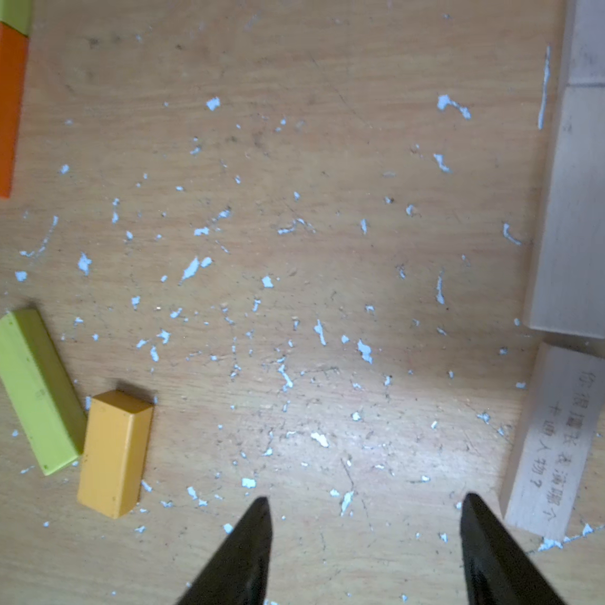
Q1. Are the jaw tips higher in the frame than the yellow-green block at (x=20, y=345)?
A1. no

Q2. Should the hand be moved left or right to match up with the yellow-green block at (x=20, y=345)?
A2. left

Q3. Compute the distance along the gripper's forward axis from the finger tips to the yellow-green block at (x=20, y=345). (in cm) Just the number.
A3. 11

